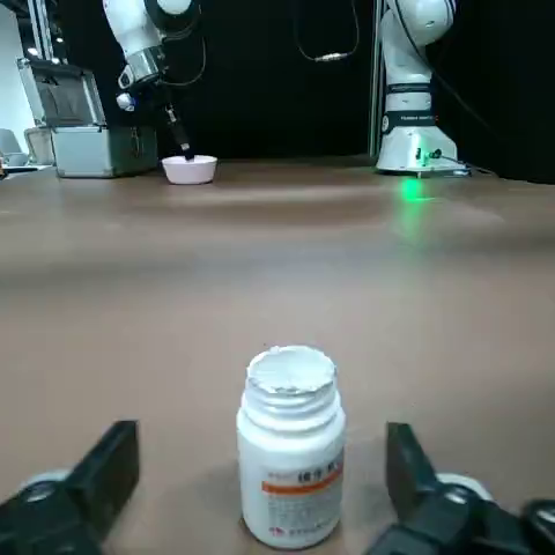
To be in line with the small white bottle @ (290, 415), the fingertips should slide 0.9 cm to the right.
In the wrist view, the vertical jog that puts the tool tip in line with the small white bottle @ (290, 415) is 1.7 cm up.
By my estimate, the small white bottle @ (290, 415) is 12.8 cm from the camera.
